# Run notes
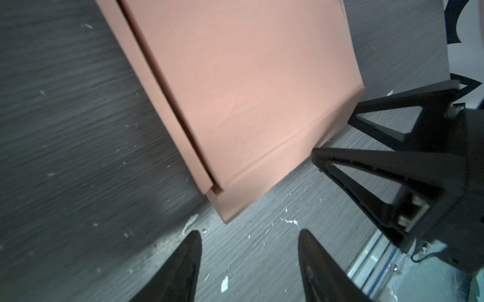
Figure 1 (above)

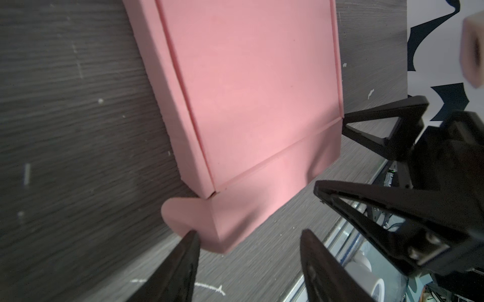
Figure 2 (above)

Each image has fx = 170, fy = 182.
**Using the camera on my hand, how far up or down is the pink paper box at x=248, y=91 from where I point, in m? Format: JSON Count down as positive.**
{"down_m": -0.070}

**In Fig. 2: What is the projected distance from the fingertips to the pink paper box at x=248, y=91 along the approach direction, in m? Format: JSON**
{"value_m": 0.038}

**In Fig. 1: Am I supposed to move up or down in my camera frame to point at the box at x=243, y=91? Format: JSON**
{"value": "up"}

